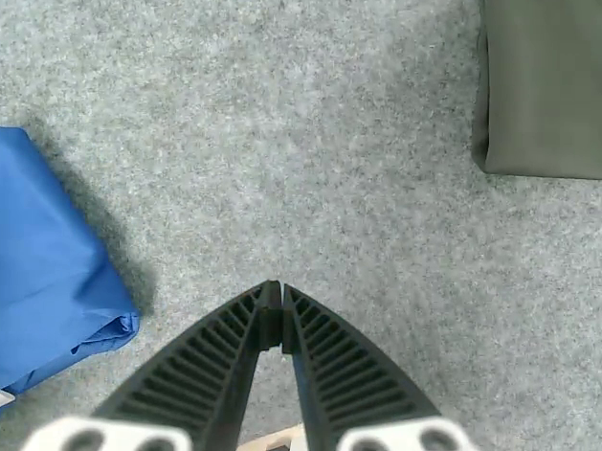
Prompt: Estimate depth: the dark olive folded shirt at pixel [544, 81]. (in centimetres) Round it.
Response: 24

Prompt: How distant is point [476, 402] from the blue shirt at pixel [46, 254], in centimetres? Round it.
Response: 26

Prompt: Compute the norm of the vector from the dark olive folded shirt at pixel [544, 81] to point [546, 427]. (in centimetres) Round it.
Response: 20

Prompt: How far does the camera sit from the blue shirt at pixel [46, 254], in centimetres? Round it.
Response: 25

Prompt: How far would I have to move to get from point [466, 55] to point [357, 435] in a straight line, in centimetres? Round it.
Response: 24

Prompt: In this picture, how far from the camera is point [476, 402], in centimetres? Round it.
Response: 25

